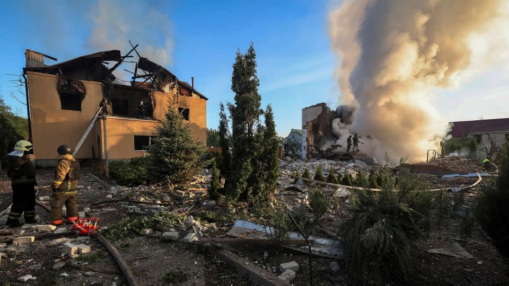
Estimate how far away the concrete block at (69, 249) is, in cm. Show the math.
Edge pixels: (62, 249), (78, 249)
Actual span ≈ 24.1 cm
Span in pixels = 78 - 62 = 16 px
Focal length ≈ 230 px
Distance = focal length * actual span / span in pixels = 230 * 24.1 / 16 = 346.4 cm
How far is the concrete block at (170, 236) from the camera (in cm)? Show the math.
Edge pixels: (161, 236), (179, 236)
Actual span ≈ 31.7 cm
Span in pixels = 179 - 161 = 18 px
Distance = focal length * actual span / span in pixels = 230 * 31.7 / 18 = 405.1 cm
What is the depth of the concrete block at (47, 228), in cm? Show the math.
Edge pixels: (36, 228), (56, 227)
Actual span ≈ 39.8 cm
Span in pixels = sqrt((56 - 36)^2 + (228 - 227)^2) = 20 px
Distance = focal length * actual span / span in pixels = 230 * 39.8 / 20 = 457.7 cm
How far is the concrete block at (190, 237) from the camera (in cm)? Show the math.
Edge pixels: (182, 240), (196, 235)
Actual span ≈ 26.4 cm
Span in pixels = sqrt((196 - 182)^2 + (240 - 235)^2) = 15 px
Distance = focal length * actual span / span in pixels = 230 * 26.4 / 15 = 404.8 cm
